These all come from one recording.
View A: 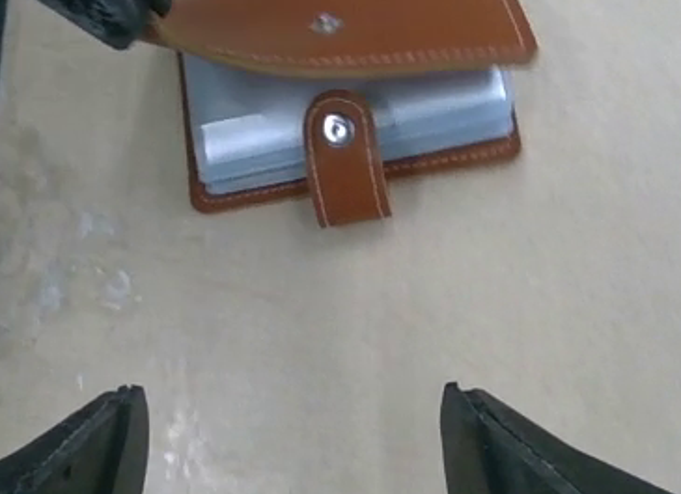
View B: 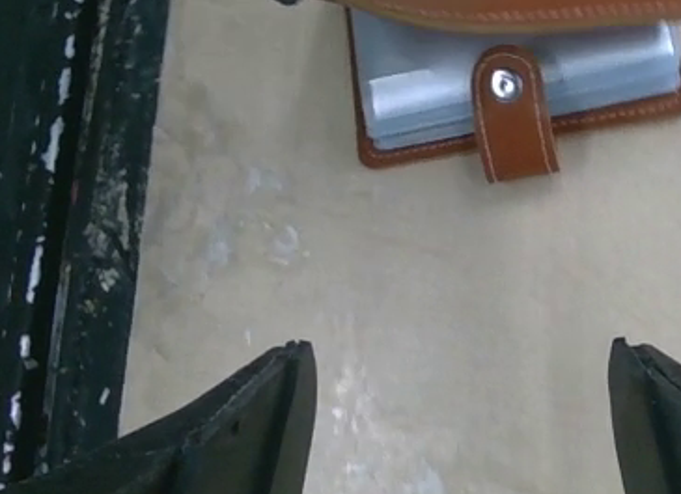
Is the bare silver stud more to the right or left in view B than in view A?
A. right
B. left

A.

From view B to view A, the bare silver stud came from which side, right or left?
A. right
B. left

A.

